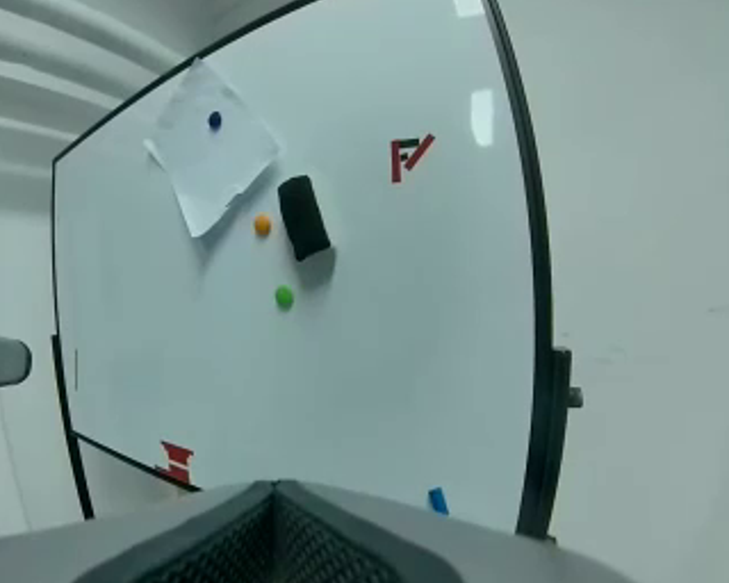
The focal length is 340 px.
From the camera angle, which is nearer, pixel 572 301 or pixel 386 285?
pixel 386 285

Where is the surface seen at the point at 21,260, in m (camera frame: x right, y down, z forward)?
(-1.135, -0.123, 0.794)

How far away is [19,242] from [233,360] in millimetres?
1007

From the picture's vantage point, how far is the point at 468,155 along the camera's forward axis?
1.380 ft

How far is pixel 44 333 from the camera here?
0.851 metres

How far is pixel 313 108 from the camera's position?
1.589 feet

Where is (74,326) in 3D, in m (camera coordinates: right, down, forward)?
(-0.802, 0.095, 0.736)

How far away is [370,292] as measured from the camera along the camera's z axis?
18.27 inches

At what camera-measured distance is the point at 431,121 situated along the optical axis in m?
0.433

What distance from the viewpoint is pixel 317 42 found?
0.479 metres

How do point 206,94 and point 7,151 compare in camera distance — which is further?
point 7,151

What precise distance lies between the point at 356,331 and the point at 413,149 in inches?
9.92

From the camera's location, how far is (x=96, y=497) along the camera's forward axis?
0.961 meters

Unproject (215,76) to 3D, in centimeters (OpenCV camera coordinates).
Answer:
(-25.3, -40.3, 53.4)

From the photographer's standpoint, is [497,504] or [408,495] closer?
[497,504]

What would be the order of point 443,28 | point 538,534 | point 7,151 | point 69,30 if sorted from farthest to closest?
point 7,151 > point 69,30 > point 443,28 > point 538,534

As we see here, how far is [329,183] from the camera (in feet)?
1.573

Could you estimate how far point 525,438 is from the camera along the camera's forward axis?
1.321 feet

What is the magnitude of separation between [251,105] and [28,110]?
3.646ft

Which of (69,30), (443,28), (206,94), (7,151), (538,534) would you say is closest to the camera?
(538,534)

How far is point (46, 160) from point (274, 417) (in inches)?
50.33

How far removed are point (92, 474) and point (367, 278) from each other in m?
1.372

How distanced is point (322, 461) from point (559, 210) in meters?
0.971
